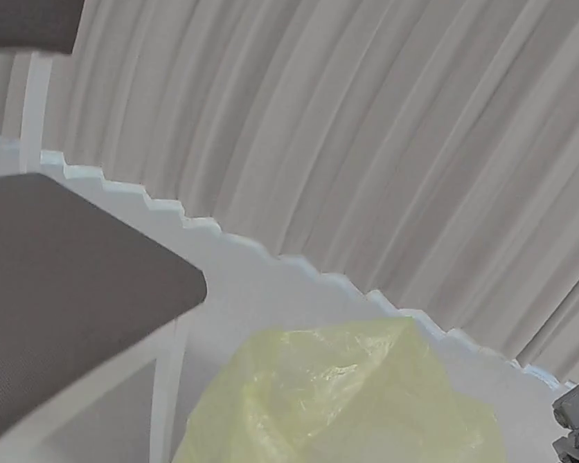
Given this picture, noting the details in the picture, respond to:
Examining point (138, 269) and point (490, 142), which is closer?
point (138, 269)

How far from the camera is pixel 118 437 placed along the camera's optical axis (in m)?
0.620

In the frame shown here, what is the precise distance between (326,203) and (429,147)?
450 millimetres

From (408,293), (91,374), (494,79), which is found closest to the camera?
(91,374)

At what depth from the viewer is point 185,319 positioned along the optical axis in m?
0.438

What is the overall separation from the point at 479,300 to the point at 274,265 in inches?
34.46

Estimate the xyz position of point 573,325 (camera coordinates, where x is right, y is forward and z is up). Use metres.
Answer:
(1.250, 1.234, -0.357)

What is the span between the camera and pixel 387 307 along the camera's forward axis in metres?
1.466

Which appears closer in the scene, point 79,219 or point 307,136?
point 79,219

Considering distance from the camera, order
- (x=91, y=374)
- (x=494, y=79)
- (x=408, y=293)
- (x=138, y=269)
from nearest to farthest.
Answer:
(x=91, y=374)
(x=138, y=269)
(x=494, y=79)
(x=408, y=293)

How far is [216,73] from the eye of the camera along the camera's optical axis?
1403mm

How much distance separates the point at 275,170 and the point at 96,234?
3.552 feet

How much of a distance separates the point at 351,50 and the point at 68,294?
4.114ft

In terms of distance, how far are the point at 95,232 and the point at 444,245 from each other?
4.108ft

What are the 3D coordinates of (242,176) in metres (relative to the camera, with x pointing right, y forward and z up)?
(-0.186, 1.476, 0.214)

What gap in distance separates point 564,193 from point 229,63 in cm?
134.0

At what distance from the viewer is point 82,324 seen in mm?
285

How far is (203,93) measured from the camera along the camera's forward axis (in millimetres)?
1446

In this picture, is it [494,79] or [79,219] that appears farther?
[494,79]

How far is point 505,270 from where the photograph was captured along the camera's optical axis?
1295 mm

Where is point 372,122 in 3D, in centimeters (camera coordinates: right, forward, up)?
(28.9, 134.0, 41.4)

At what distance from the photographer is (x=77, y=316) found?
0.290 m

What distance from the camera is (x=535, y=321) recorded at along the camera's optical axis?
1.291 meters
